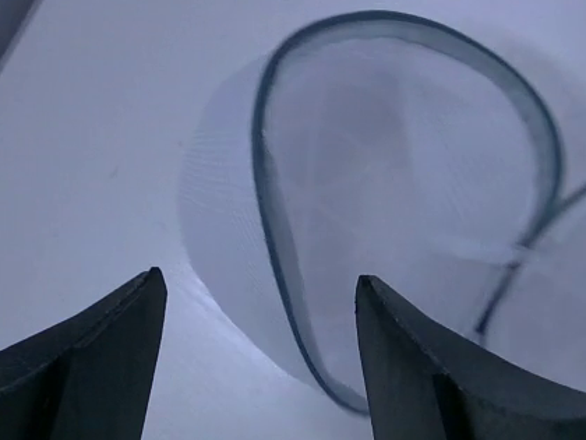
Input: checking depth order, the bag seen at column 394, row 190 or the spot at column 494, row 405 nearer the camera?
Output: The spot at column 494, row 405
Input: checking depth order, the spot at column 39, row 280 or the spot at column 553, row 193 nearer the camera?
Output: The spot at column 553, row 193
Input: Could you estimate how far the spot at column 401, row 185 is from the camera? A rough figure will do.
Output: Approx. 0.32 m
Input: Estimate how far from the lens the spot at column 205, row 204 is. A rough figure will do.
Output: Approx. 0.36 m
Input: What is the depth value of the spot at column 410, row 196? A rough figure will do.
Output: Approx. 0.32 m
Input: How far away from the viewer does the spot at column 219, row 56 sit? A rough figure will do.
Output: Approx. 0.35 m
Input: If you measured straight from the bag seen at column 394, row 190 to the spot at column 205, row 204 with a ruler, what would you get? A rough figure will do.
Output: Approx. 0.12 m
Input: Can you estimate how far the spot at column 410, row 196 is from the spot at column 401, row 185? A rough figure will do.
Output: Approx. 0.01 m
